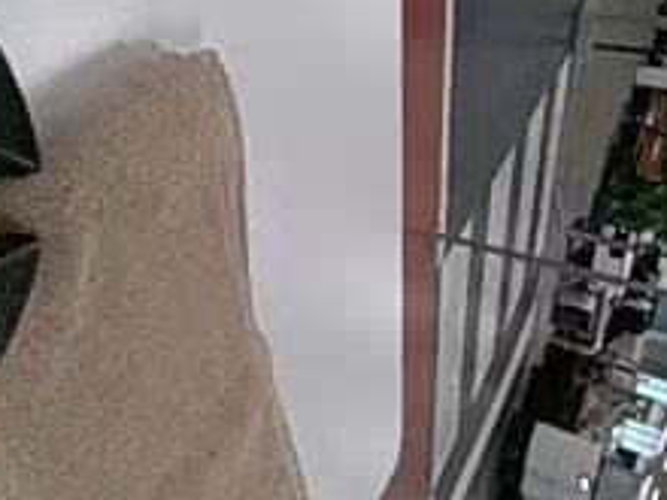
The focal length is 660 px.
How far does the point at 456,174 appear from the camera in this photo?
12.866 feet

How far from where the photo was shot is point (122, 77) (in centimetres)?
24.7

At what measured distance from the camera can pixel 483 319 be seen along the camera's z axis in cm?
553.7

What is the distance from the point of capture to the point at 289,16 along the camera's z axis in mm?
337

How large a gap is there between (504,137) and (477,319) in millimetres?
1446

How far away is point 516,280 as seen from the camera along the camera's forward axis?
6430 millimetres

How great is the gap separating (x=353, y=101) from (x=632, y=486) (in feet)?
39.178

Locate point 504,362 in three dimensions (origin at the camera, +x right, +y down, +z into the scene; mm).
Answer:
(1707, 1124, 6963)

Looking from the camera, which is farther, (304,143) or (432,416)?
(432,416)

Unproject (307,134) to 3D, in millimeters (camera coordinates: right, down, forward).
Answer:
(-16, -68, 386)

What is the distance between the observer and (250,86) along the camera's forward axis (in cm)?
32.5

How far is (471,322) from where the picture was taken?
517.4 cm

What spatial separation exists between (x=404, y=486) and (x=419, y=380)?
93.9cm

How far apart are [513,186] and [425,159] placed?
7.128 feet

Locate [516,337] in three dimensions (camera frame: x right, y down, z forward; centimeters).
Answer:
(191.1, 91.7, 727.1)

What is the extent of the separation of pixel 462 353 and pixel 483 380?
1174 mm

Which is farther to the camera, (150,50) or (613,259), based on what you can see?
(613,259)

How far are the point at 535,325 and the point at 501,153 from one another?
3.931 m

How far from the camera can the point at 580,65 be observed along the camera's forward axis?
6.666m

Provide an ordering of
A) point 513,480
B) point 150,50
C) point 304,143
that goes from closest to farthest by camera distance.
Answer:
point 150,50, point 304,143, point 513,480

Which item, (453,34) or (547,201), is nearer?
(453,34)

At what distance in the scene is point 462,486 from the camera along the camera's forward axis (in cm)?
652.1

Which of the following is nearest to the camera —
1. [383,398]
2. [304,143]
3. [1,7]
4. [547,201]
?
[1,7]
